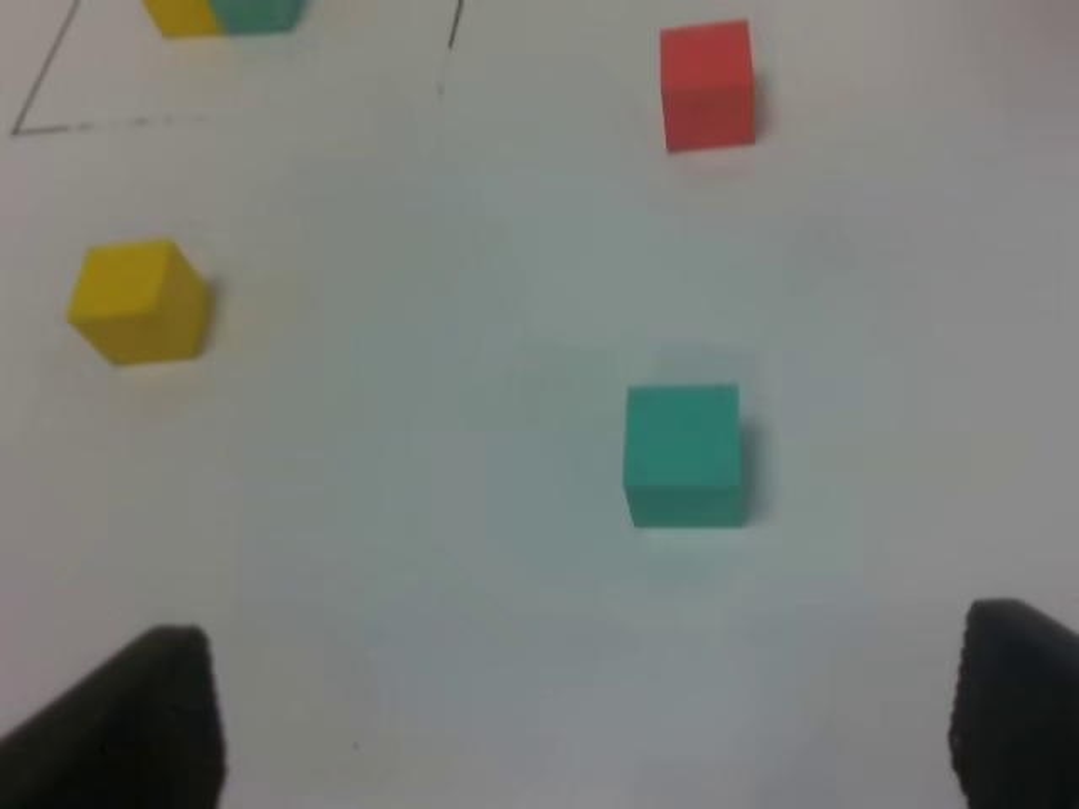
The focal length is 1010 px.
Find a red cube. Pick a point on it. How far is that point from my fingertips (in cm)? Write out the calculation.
Where the fingertips would meet: pixel (574, 671), depth ≈ 12.0 cm
Red cube: pixel (705, 59), depth ≈ 45.3 cm
Forward = object depth - fingertip depth = 45.3 - 12.0 = 33.3 cm
Right of the fingertips ≈ 7.1 cm
Down from the fingertips ≈ -18.6 cm
Straight-line distance = √(forward² + right² + down²) = √(33.3² + 7.1² + (-18.6)²) = 38.8 cm
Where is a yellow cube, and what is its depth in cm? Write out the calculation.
Location: (140, 302)
Edges: (69, 309), (211, 296)
Size in the image = √((211 - 69)² + (309 - 296)²) = 143 px
Physical size ≈ 6.2 cm
Depth = focal length · physical size / size in the image = 1010 · 6.2 / 143 = 43.8 cm
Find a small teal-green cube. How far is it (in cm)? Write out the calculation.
Location: (683, 428)
Edges: (684, 386), (684, 526)
Size in the image = 526 - 386 = 140 px
Physical size ≈ 5.2 cm
Depth = focal length · physical size / size in the image = 1010 · 5.2 / 140 = 37.5 cm
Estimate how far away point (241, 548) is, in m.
0.413
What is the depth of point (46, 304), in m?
0.505
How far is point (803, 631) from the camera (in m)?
0.354
